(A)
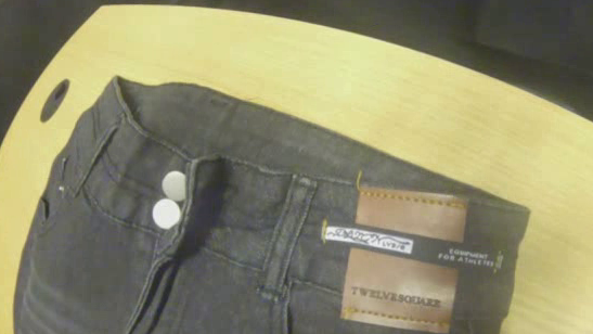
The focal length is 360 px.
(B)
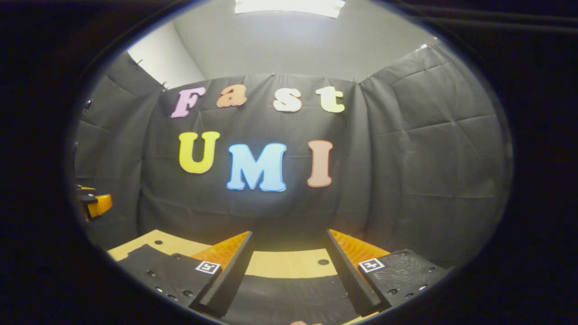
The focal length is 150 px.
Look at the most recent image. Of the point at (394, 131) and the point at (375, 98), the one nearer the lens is the point at (394, 131).
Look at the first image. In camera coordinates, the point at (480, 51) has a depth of 62.8 cm.
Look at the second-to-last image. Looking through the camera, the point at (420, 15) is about 58.6 cm away.
